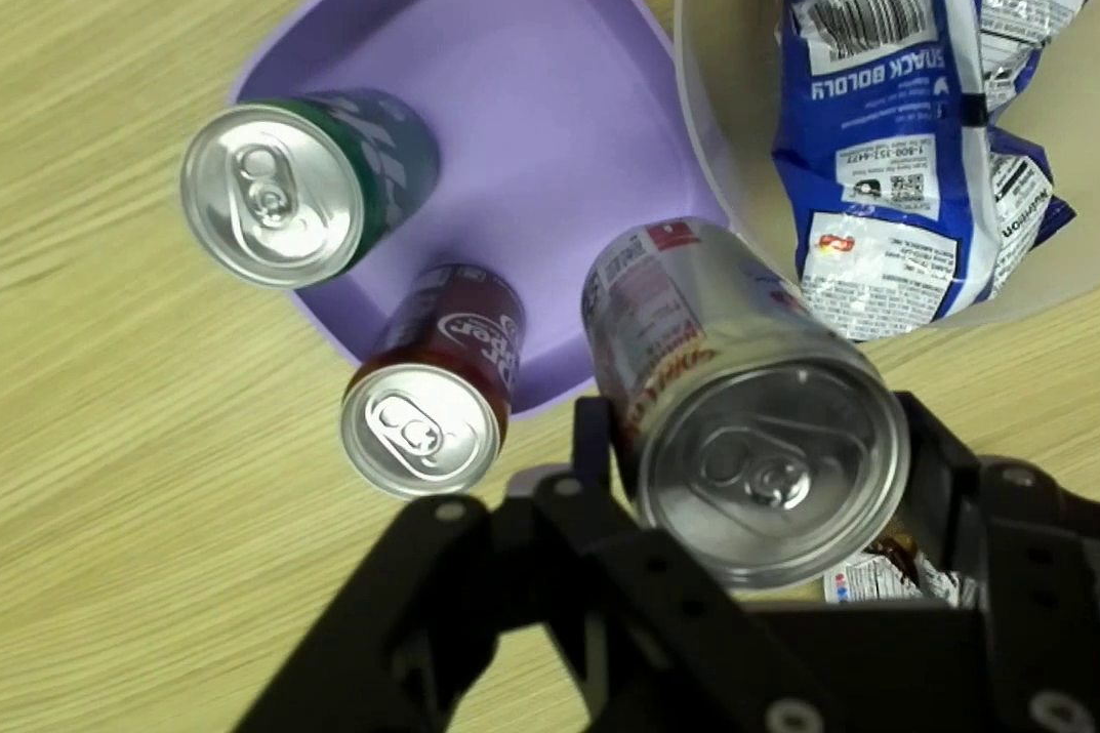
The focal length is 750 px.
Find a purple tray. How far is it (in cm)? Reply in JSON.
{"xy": [530, 73], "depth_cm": 30.8}
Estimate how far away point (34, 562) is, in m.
0.39
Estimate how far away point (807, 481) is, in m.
0.14
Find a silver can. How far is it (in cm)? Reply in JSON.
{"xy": [307, 167], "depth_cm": 21.7}
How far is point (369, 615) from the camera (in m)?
0.09
